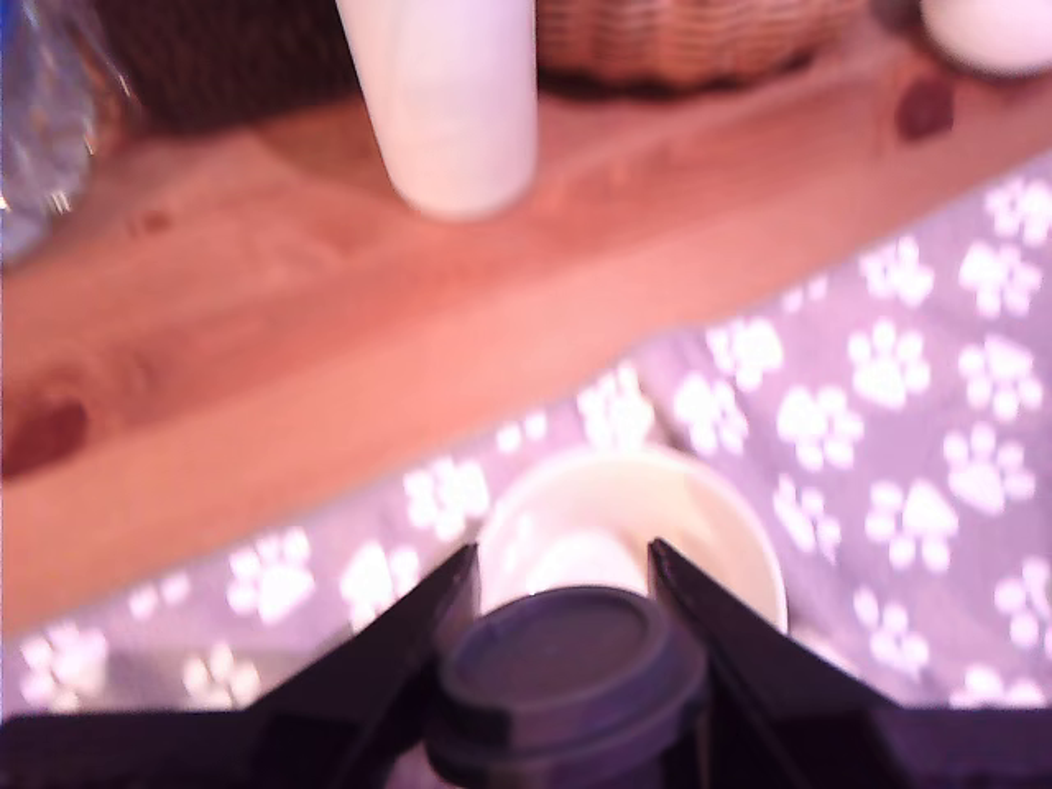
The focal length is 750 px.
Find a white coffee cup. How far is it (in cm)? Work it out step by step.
Pixel: (732, 535)
Edges: (488, 523), (767, 539)
Size in the image = sqrt((767 - 488)^2 + (539 - 523)^2) = 279 px
Actual size ≈ 7.7 cm
Depth = focal length * actual size / size in the image = 750 * 7.7 / 279 = 20.7 cm
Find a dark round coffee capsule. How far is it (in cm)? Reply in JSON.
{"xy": [567, 678], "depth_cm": 8.2}
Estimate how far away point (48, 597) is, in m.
0.28
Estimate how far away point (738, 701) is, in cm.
8.5
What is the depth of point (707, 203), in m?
0.33
